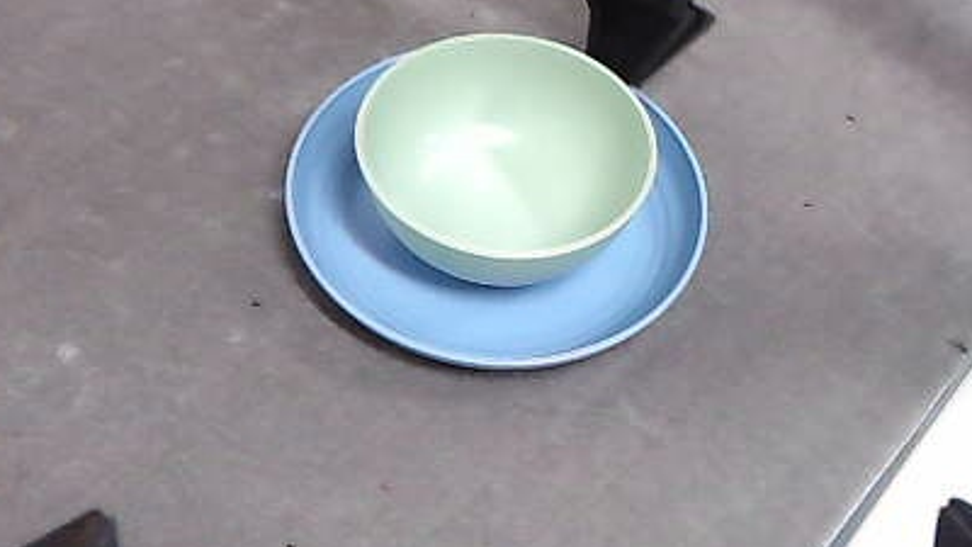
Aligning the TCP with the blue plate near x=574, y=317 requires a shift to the right.
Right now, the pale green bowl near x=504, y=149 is 44.7 centimetres from the gripper tips.
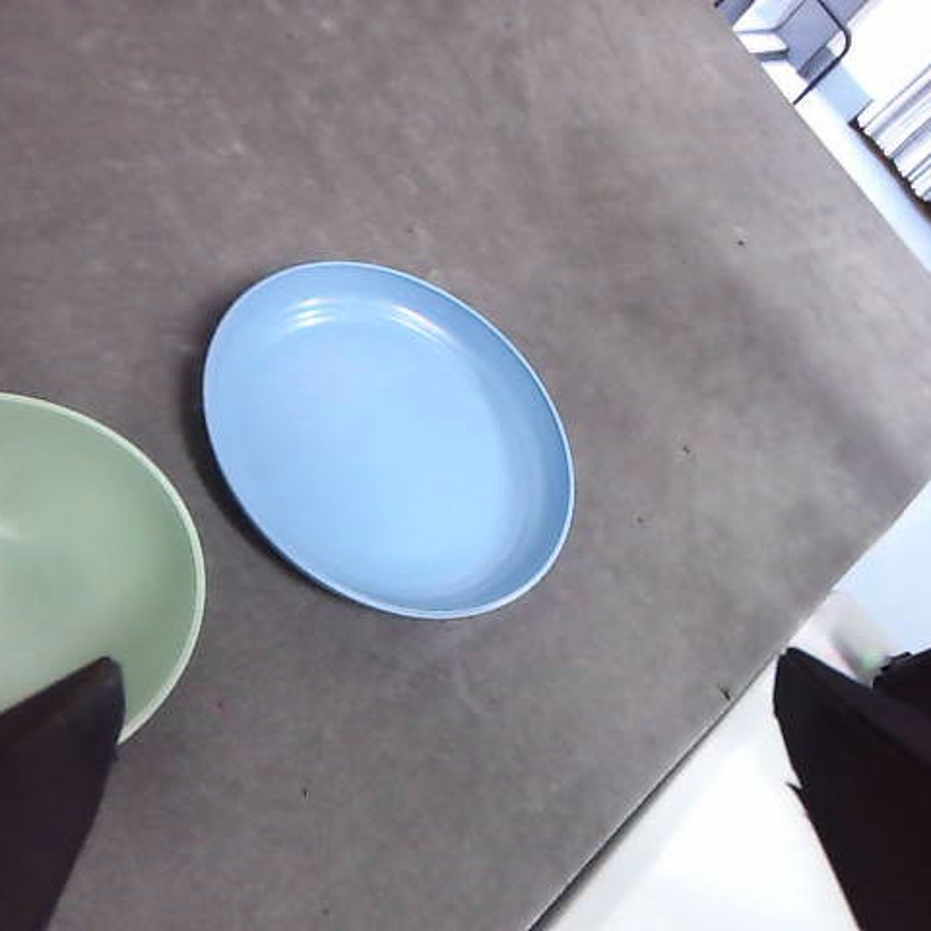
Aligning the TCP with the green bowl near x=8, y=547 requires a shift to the left.
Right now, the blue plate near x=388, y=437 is 32.9 centimetres from the gripper tips.
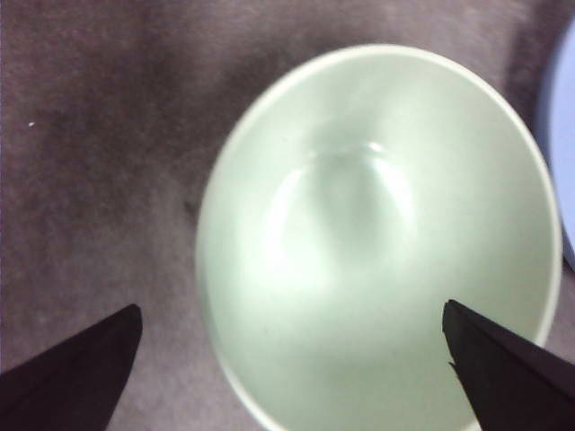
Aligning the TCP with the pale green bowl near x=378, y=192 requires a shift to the right.
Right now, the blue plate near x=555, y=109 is 16.9 centimetres from the gripper tips.
